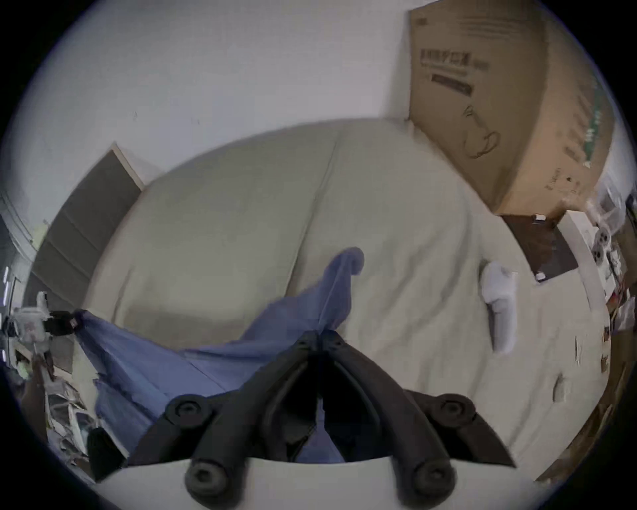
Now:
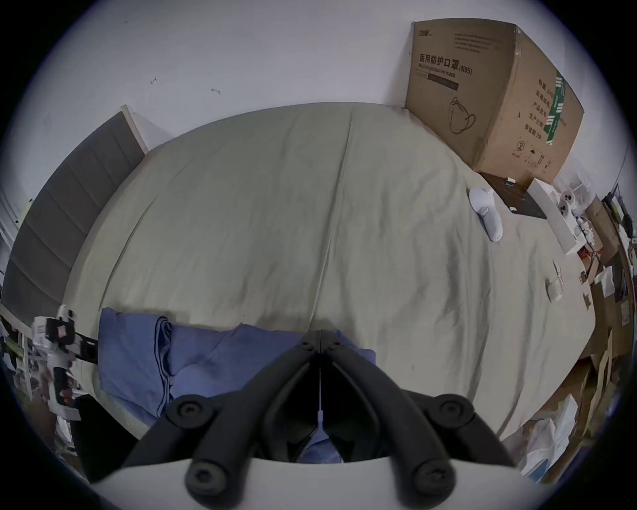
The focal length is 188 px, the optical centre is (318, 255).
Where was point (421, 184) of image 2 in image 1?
[409, 267]
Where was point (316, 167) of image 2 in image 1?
[270, 244]
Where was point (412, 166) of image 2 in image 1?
[403, 230]
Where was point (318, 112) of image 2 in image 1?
[301, 140]
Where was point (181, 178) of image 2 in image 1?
[155, 239]
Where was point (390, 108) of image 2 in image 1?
[390, 121]
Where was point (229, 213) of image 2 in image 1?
[181, 308]
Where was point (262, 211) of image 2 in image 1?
[206, 313]
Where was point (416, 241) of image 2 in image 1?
hidden
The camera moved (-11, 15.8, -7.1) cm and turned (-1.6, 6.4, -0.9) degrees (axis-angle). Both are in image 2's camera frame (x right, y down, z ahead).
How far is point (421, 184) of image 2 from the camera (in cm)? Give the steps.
Match in image 1: (409, 267)
Lens distortion: too large to triangulate
Estimated depth: about 33.3 cm
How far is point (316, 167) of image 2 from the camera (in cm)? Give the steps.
Match in image 1: (270, 244)
Lens distortion: too large to triangulate
Estimated depth: about 36.9 cm
